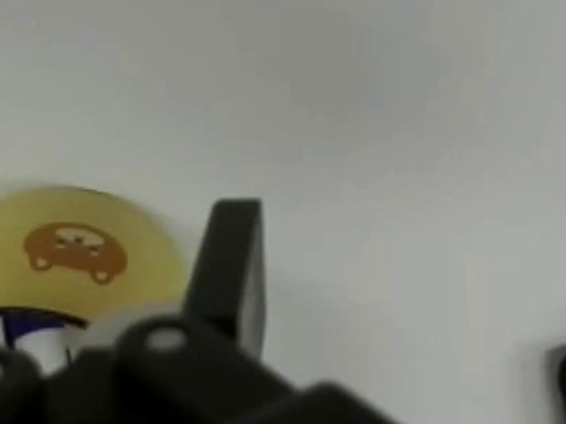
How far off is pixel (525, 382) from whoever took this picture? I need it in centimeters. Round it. Approx. 40 centimeters.
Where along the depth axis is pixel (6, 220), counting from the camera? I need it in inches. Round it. Approx. 13 inches.
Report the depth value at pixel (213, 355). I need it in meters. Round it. Approx. 0.12 meters.
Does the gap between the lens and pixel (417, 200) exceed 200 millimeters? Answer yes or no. Yes.
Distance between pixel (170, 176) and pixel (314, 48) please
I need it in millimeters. Approx. 65 millimeters.
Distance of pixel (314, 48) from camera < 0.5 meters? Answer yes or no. Yes.
